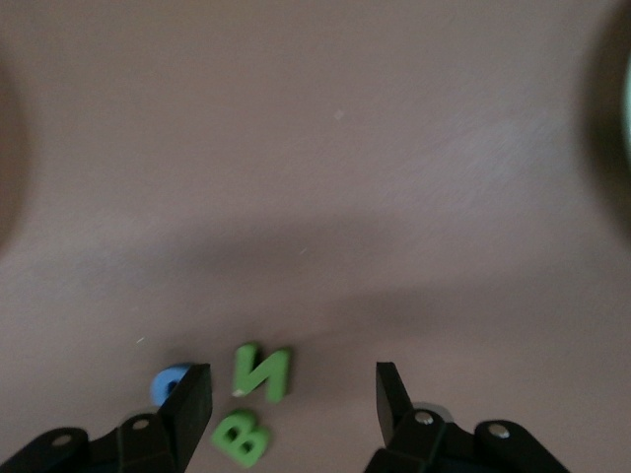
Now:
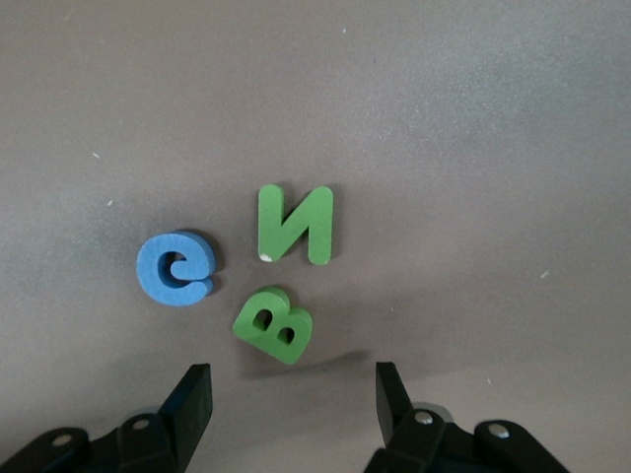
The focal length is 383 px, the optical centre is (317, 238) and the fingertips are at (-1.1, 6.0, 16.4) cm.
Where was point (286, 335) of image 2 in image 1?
[247, 445]
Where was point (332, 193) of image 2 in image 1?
[289, 354]
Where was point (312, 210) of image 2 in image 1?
[271, 366]
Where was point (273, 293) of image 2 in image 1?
[242, 415]
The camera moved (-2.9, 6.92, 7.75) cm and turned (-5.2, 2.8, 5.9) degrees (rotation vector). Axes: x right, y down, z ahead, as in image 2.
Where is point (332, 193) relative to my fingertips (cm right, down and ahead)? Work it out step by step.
In image 1: (289, 354)
Lens distortion: small
Without the rotation = (289, 354) rotated by (5.2, -2.8, -5.9) degrees = (281, 321)
Disparity in y = 321 - 193 = 128 px
Pixels from centre = 321 - 238 = 83 px
Depth = (focal length * move down - pixels from centre * move ahead) / disparity = (383 * 6.92 - 83 * 7.75) / 128 = (2650.36 - 643.25) / 128 = 2007.11 / 128 = 15.7 cm
Right of the camera = (x - centre x) * depth / focal length = (332 - 317) * 15.7 / 383 = 0.6 cm
Down from the camera = (y - centre y) * depth / focal length = (193 - 238) * 15.7 / 383 = -1.8 cm
Offset = (right, down, depth) - fingertips = (0.6, -1.8, 15.7) - (-1.1, 6.0, 16.4) = (1.7, -7.8, -0.7) cm
Between the fingers? no
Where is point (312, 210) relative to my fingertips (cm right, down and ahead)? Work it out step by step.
In image 1: (271, 366)
Lens distortion: small
Without the rotation = (271, 366) rotated by (5.2, -2.8, -5.9) degrees = (265, 334)
Disparity in y = 334 - 210 = 124 px
Pixels from centre = 334 - 238 = 96 px
Depth = (focal length * move down - pixels from centre * move ahead) / disparity = (383 * 6.92 - 96 * 7.75) / 124 = (2650.36 - 744) / 124 = 1906.36 / 124 = 15.4 cm
Right of the camera = (x - centre x) * depth / focal length = (312 - 317) * 15.4 / 383 = -0.2 cm
Down from the camera = (y - centre y) * depth / focal length = (210 - 238) * 15.4 / 383 = -1.1 cm
Offset = (right, down, depth) - fingertips = (-0.2, -1.1, 15.4) - (-1.1, 6.0, 16.4) = (0.9, -7.1, -1.0) cm
Between the fingers? no
